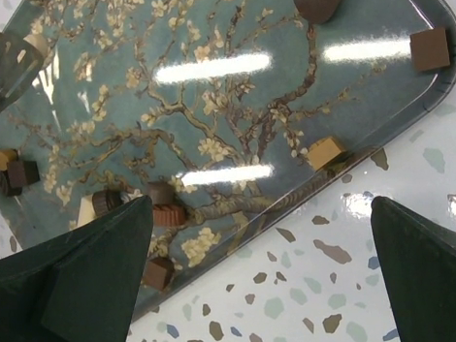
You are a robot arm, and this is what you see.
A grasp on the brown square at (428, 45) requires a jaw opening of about 0.020 metres.
